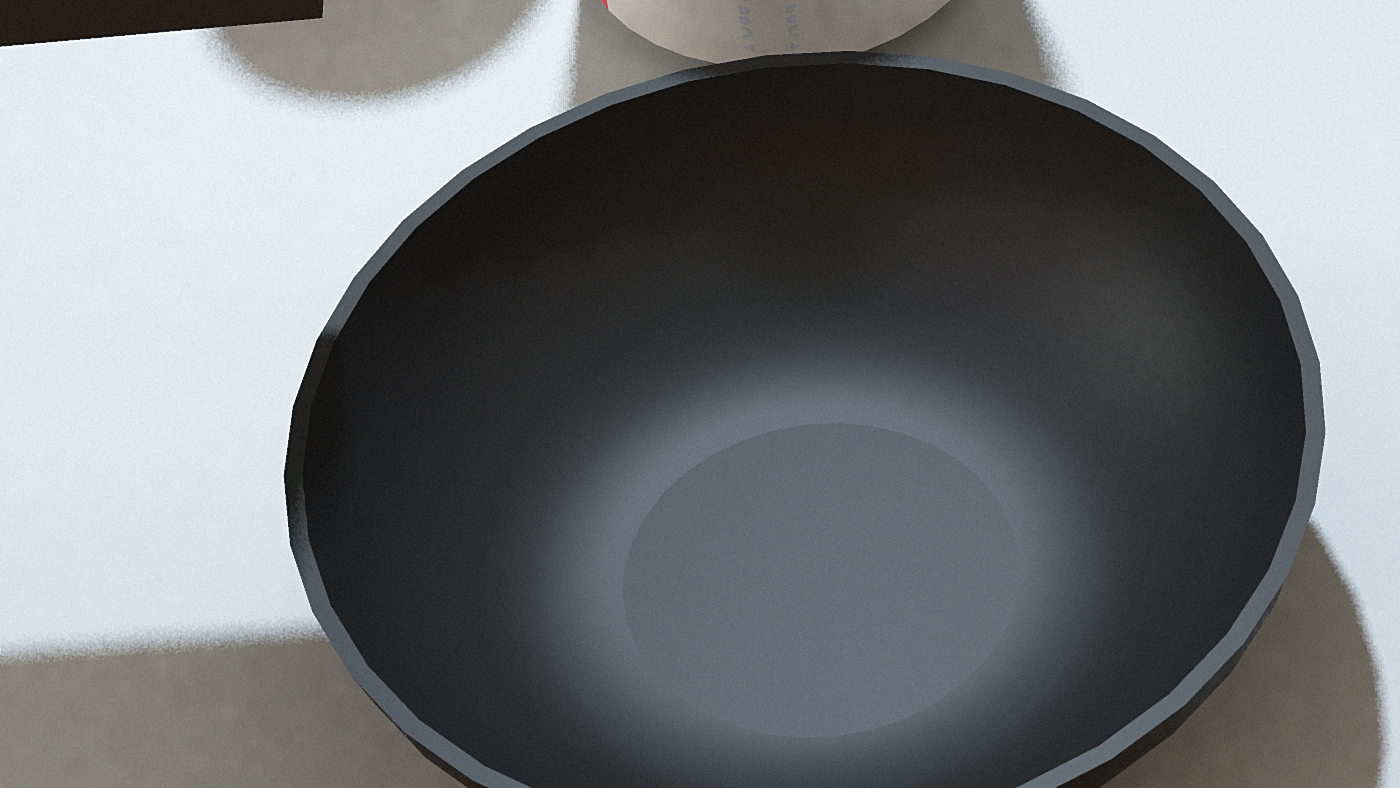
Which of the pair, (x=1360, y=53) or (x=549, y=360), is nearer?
(x=549, y=360)

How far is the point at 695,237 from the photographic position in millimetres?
699

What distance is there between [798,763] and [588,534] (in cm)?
6.0

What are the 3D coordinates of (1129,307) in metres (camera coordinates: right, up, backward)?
(0.072, 0.014, -0.676)

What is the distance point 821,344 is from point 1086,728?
9.8 cm

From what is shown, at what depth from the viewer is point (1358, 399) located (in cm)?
68.5

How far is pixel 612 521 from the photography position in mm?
679

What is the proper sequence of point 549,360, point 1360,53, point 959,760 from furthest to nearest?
point 1360,53 → point 549,360 → point 959,760

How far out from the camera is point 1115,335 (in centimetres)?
67.8

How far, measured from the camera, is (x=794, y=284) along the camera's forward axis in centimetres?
69.9

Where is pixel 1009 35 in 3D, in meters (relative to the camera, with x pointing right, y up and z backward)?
(0.058, 0.067, -0.751)

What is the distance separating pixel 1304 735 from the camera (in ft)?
2.103

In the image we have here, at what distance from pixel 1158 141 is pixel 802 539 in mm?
89

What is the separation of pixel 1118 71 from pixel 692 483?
0.402 ft

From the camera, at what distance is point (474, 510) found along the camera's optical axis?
0.673 m

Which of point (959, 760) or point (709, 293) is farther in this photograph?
point (709, 293)

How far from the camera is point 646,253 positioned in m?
0.697

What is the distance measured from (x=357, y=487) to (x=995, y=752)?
0.112 meters

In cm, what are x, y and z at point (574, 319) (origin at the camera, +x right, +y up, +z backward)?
(-2.2, 1.3, -69.3)

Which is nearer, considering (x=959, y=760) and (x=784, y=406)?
(x=959, y=760)

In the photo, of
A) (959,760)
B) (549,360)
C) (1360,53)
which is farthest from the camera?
(1360,53)

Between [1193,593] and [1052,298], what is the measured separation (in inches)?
2.67

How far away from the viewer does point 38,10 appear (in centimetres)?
63.5
